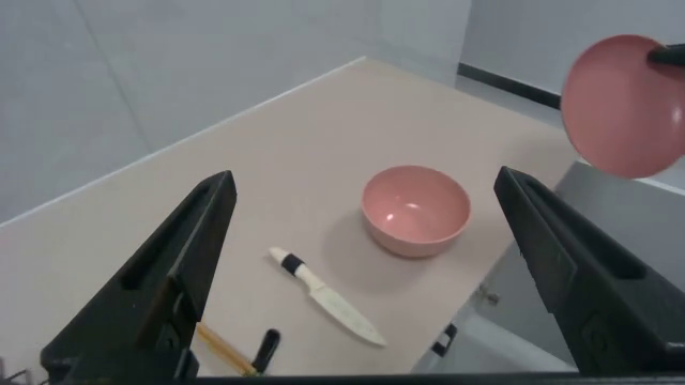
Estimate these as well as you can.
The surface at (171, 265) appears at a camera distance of 8.3 centimetres.
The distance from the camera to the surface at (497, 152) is 71.2 centimetres.
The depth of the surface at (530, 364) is 115.0 centimetres.
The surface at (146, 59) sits 60.4 centimetres from the camera.
